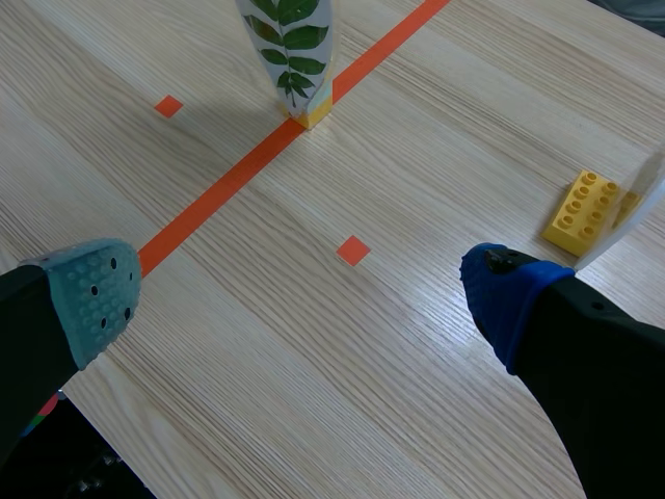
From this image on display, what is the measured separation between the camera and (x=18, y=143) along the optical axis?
0.350m

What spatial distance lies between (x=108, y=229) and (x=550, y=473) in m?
0.363

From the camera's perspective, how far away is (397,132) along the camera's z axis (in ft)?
1.192

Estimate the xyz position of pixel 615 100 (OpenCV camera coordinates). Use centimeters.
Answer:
(26.5, -14.1, 38.3)

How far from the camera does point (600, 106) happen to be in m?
0.380

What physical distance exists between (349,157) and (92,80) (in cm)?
25.6

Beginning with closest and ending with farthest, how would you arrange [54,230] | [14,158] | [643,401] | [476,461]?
[643,401], [476,461], [54,230], [14,158]

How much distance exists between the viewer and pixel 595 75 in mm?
395

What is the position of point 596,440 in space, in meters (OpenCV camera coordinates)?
(0.046, 0.035, 0.072)

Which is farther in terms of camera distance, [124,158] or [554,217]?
[124,158]

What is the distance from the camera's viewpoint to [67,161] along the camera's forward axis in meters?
0.344

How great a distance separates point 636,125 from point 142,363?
0.466 meters

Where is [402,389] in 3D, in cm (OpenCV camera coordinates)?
(4.4, 9.8, 27.9)

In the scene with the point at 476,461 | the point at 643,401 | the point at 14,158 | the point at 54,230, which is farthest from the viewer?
the point at 14,158

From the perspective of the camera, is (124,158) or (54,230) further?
(124,158)

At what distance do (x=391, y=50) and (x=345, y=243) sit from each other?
0.215m

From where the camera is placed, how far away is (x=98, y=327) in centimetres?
10.0

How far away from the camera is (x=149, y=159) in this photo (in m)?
0.346

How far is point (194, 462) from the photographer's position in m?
0.259

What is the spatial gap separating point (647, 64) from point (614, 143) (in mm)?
113

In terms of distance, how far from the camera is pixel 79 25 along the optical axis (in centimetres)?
40.8

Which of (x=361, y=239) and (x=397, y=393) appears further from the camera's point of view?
(x=361, y=239)

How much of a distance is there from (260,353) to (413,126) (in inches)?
9.26
